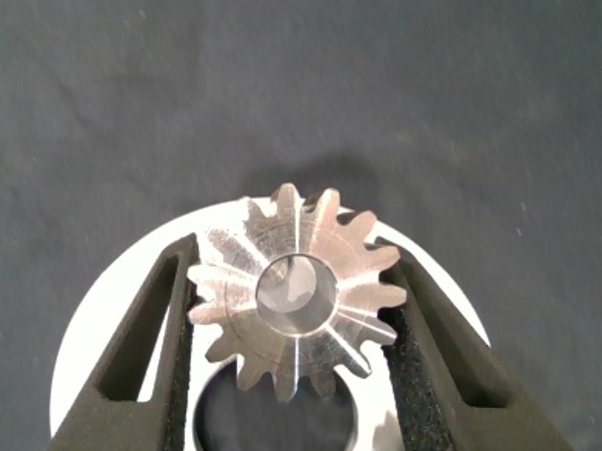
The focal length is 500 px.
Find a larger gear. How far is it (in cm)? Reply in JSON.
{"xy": [274, 308], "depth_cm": 9.9}
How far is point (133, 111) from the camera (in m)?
0.150
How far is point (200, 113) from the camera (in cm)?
15.0
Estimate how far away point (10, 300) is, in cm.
15.6
